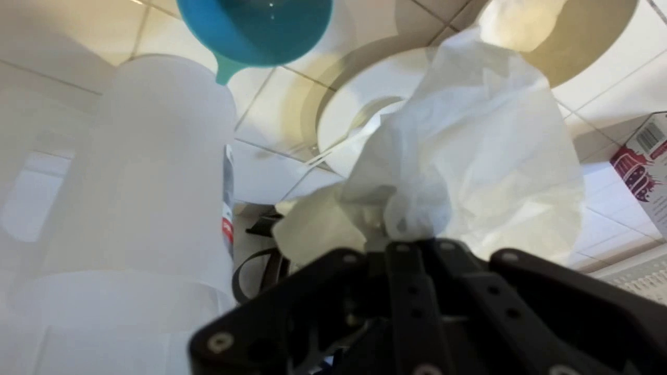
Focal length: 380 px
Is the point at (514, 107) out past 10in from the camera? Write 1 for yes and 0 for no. 0
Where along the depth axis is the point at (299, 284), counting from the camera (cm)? 10.6cm
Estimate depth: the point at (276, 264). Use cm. 51.3cm
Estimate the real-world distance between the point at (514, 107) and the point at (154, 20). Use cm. 28.5cm
